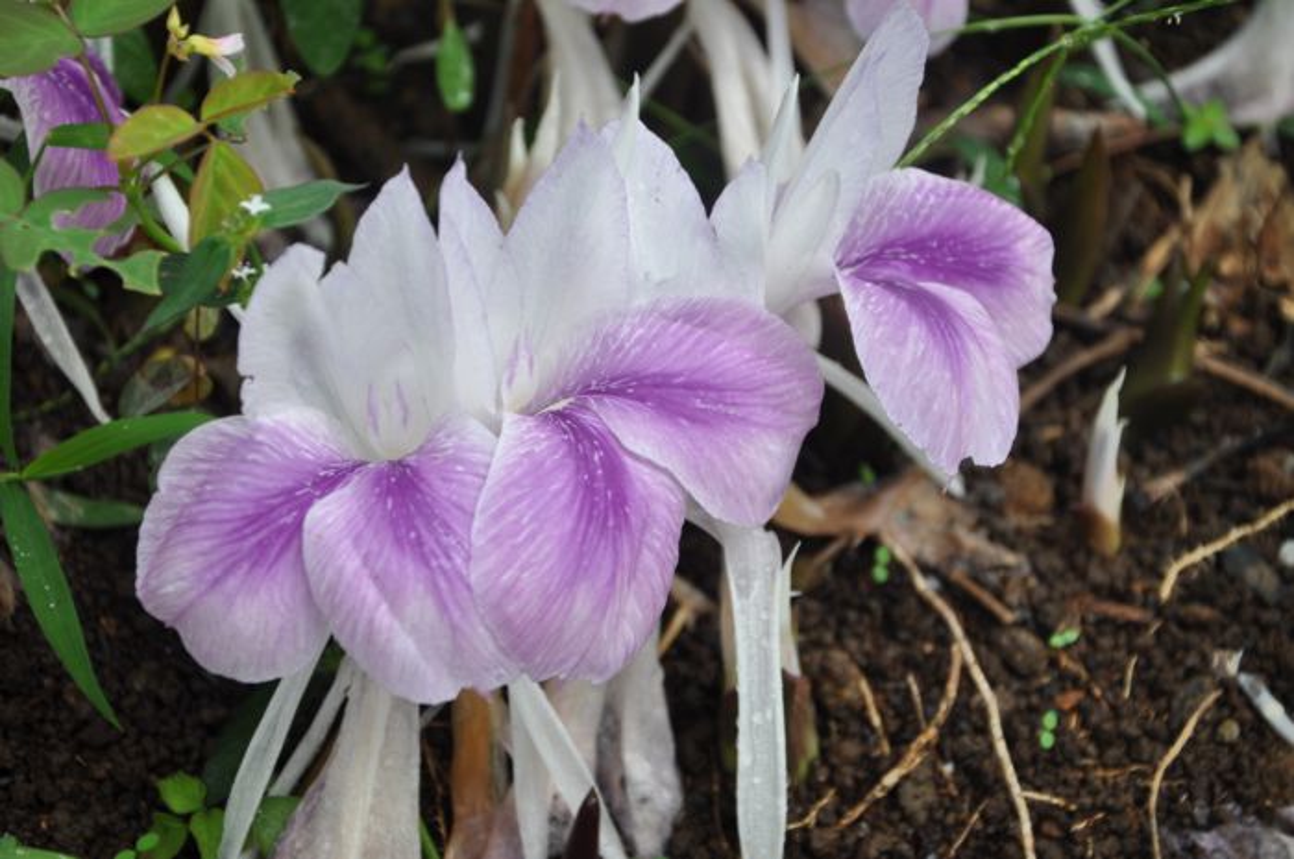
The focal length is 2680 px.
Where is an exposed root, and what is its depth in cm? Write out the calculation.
Location: (915, 745)
Edges: (843, 828), (960, 649)
Size in pixels = sqrt((960 - 843)^2 + (828 - 649)^2) = 214 px
Physical size: about 4.3 cm
Depth = focal length * physical size / size in pixels = 2680 * 4.3 / 214 = 53.9 cm
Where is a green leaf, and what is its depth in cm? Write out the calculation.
Location: (109, 442)
Edges: (23, 471), (209, 416)
Size in pixels = sqrt((209 - 23)^2 + (471 - 416)^2) = 194 px
Physical size: about 3.5 cm
Depth = focal length * physical size / size in pixels = 2680 * 3.5 / 194 = 48.4 cm
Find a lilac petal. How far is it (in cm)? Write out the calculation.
Location: (409, 566)
Edges: (405, 459), (413, 699)
Size in pixels = sqrt((413 - 405)^2 + (699 - 459)^2) = 240 px
Physical size: about 3.8 cm
Depth = focal length * physical size / size in pixels = 2680 * 3.8 / 240 = 42.4 cm
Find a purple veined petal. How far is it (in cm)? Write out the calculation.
Location: (357, 331)
Edges: (328, 412), (409, 180)
Size in pixels = sqrt((409 - 328)^2 + (412 - 180)^2) = 246 px
Physical size: about 4.1 cm
Depth = focal length * physical size / size in pixels = 2680 * 4.1 / 246 = 44.7 cm
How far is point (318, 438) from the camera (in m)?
0.446
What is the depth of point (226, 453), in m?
0.433
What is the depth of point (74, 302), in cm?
56.9
